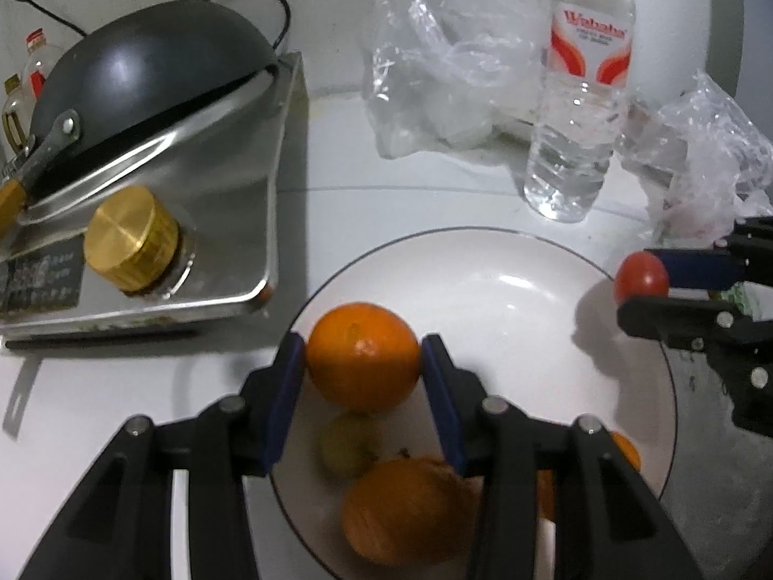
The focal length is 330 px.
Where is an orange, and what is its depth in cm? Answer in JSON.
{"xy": [363, 356], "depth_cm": 10.5}
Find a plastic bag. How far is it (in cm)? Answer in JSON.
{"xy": [456, 42], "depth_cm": 20.4}
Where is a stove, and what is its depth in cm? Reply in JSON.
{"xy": [206, 172], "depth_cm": 14.8}
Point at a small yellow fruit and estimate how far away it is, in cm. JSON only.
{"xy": [351, 440], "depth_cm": 10.3}
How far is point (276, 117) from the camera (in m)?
0.184
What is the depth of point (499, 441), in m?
0.062
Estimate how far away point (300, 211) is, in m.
0.247
